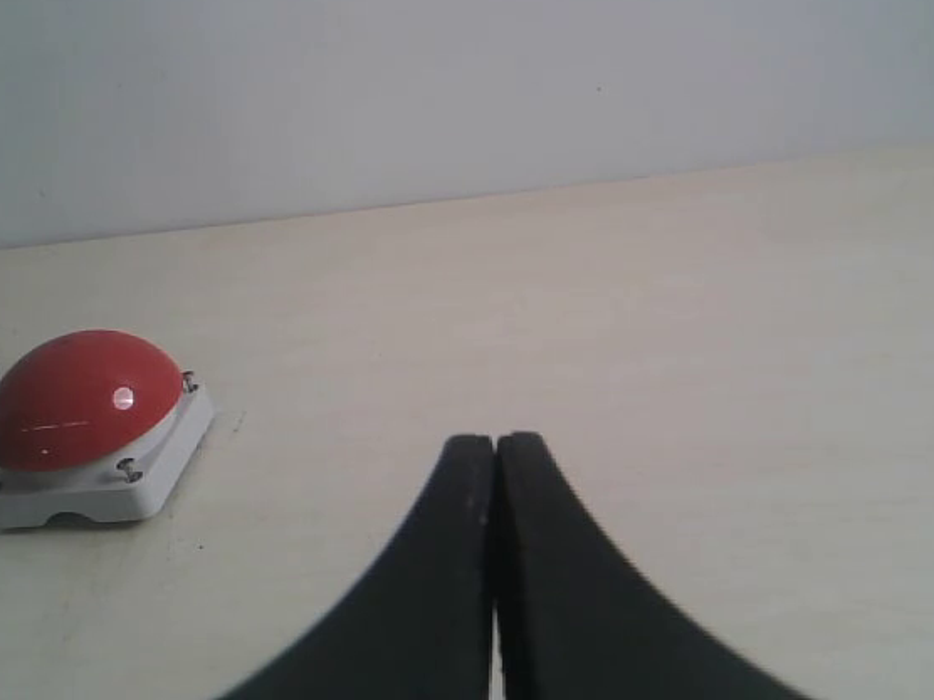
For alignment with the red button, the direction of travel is left.
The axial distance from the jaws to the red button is 24.5 cm.
